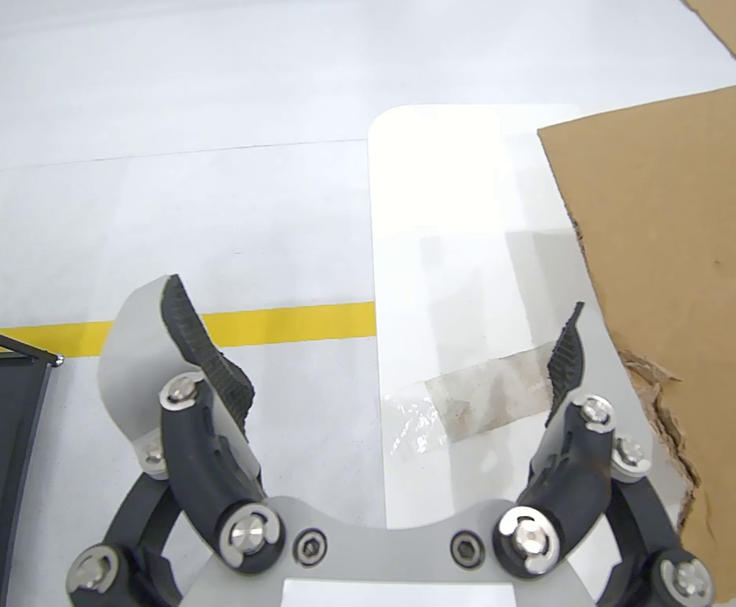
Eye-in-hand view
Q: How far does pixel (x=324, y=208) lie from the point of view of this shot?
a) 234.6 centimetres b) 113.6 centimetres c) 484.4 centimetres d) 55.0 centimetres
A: b
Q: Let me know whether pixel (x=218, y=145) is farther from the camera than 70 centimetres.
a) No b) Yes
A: b
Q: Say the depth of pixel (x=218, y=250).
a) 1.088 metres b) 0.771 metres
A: a
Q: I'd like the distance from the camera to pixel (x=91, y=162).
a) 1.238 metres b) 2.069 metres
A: a
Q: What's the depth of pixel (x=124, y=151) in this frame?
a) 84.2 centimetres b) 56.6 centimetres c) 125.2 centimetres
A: c
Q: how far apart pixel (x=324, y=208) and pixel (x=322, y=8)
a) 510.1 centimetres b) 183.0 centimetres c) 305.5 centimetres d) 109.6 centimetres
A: d
